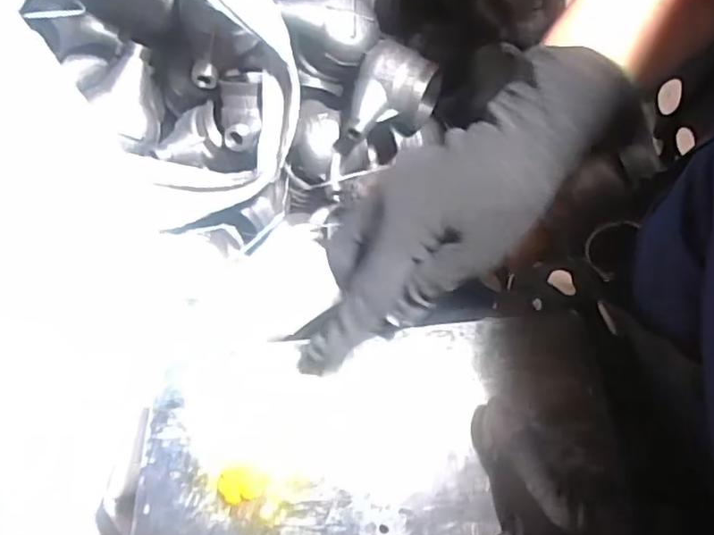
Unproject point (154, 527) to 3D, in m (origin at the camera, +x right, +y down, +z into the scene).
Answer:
(-0.093, 0.123, 0.309)

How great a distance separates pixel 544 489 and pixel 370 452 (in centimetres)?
9.2

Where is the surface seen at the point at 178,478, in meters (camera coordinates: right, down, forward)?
(-0.086, 0.105, 0.323)

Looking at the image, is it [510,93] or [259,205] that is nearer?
[510,93]

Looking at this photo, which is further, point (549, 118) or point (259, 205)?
point (259, 205)

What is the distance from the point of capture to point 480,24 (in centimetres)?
77.6

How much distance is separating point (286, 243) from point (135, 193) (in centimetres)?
16.0

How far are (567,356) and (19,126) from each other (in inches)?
21.32

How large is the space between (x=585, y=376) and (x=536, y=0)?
0.507 metres

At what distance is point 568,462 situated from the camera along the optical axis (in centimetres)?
29.3

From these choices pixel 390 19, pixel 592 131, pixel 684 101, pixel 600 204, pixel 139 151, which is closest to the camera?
pixel 592 131

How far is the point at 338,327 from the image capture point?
0.320 metres

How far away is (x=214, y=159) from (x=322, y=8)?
0.204m

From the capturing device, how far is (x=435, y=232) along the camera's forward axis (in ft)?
0.968

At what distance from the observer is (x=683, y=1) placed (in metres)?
0.279

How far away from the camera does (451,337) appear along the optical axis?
1.137 feet

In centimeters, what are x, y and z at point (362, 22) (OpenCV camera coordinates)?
(1.1, -27.1, 70.2)

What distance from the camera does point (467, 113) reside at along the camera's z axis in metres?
0.754

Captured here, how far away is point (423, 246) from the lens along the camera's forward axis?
299 millimetres

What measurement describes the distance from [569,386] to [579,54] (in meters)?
0.171

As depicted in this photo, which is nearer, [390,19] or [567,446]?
[567,446]

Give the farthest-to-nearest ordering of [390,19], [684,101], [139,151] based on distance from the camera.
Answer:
[390,19]
[139,151]
[684,101]

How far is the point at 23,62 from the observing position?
0.626 metres
